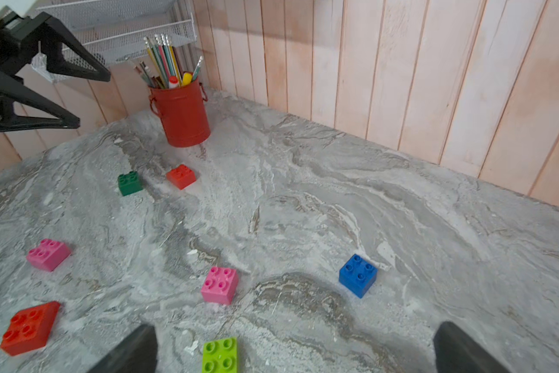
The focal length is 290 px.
Operator: Copying the photo's arrangement of the red lego brick at (31, 324) and the pink brick at (221, 280) onto a shelf, which side would the pink brick at (221, 280) occupy, right or left?
Robot: right
Operator: To narrow the gap between the blue brick at (359, 273) and the pink brick at (221, 280) by nudging only the pink brick at (221, 280), which side of the pink brick at (221, 280) do you touch, left or right, in the camera's view?
Robot: left
Operator: Sliding the blue brick at (359, 273) straight sideways in the image until it meets the red lego brick at (31, 324), which direction would it travel: left or right?
Robot: left
